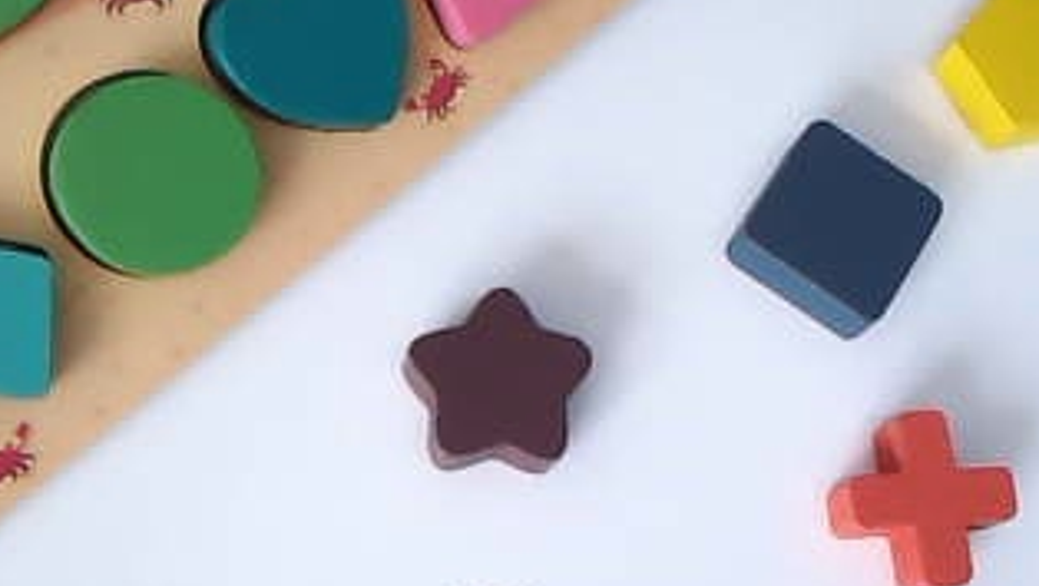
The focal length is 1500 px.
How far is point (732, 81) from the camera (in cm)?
30.1
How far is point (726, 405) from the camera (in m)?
0.283
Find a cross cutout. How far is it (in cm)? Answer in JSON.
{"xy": [924, 501], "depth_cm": 27.5}
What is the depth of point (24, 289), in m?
0.237
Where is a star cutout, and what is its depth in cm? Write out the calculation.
Location: (497, 375)
Edge pixels: (408, 376), (576, 382)
Span in pixels = sqrt((576 - 408)^2 + (382 - 376)^2) = 168 px
Actual span ≈ 3.0 cm
Distance from the camera = focal length * actual span / span in pixels = 1500 * 3.0 / 168 = 26.8 cm
